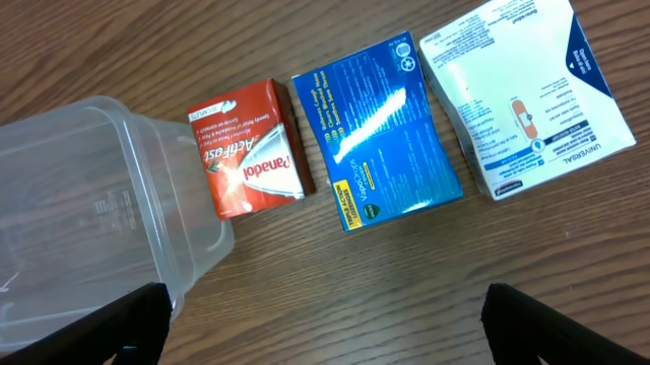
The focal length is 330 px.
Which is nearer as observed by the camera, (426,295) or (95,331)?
(95,331)

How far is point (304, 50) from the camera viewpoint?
24.7 centimetres

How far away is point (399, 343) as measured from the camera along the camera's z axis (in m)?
0.26

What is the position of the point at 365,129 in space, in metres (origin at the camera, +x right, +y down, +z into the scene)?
(0.028, -0.034, 0.213)

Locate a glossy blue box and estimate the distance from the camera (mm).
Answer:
(378,129), 211 mm

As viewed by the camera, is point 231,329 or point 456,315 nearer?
point 456,315

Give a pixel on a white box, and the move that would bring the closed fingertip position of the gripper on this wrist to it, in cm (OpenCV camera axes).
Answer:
(526, 96), offset (11.6, -8.3, 9.0)

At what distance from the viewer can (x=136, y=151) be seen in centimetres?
17.8

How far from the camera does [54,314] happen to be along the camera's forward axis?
1.078 ft

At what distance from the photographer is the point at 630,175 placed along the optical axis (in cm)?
21.2

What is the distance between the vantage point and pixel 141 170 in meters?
0.18

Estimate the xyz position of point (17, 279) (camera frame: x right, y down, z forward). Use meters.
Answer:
(-0.315, 0.102, 0.338)

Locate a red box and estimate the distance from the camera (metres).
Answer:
(249, 149), 0.235 metres

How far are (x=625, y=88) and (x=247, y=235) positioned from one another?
0.28 meters

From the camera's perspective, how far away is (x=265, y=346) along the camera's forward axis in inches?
11.22

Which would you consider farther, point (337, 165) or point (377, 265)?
point (377, 265)

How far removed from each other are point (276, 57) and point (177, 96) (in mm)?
92

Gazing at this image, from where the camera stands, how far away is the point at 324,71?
21.7 centimetres

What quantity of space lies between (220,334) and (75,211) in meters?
0.18

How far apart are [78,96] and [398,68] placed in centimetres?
28.3
